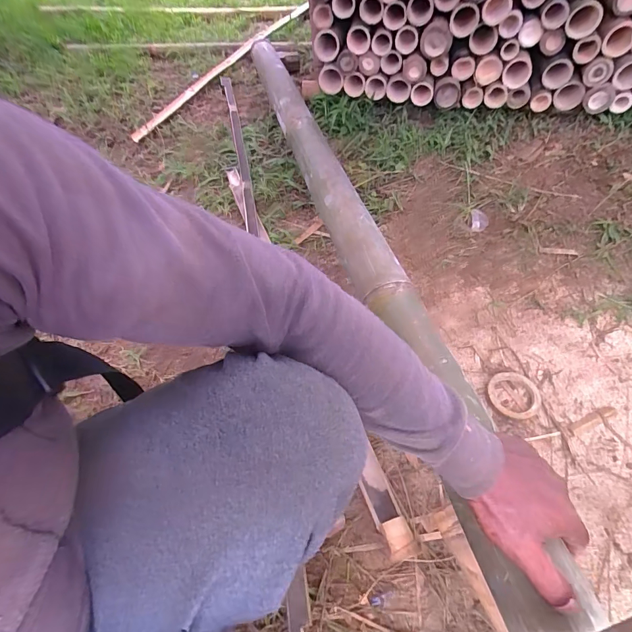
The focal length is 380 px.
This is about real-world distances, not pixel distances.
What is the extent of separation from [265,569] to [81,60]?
91.62 inches

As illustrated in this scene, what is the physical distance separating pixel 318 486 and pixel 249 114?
58.61 inches

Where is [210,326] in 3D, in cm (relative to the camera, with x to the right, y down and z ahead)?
(-6.6, 0.6, 23.7)

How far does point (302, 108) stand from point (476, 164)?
49.7 cm

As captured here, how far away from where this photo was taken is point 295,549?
0.742 feet

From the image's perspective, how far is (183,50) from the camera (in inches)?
69.99

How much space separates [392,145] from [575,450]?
91.1 cm

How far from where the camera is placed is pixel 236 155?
1190 millimetres

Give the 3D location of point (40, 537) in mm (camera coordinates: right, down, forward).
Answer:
(-150, 121, 206)

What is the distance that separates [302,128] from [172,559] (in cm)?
90.6

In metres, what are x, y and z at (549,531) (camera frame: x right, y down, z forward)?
(0.187, 0.172, 0.295)

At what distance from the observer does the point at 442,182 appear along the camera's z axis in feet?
3.377

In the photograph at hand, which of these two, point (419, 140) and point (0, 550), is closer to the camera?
point (0, 550)

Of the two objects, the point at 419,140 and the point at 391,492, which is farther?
the point at 419,140

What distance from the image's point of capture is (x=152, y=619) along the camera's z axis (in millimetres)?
257

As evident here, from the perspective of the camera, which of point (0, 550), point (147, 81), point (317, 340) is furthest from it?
point (147, 81)

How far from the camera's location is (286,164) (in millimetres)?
1136

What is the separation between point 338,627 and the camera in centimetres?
47.5

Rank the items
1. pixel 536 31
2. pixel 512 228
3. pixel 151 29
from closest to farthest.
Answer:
pixel 512 228, pixel 536 31, pixel 151 29

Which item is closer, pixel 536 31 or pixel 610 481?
pixel 610 481

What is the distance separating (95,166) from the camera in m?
0.195

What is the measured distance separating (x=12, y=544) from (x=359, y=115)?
4.268ft

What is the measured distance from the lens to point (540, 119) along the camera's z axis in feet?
3.738
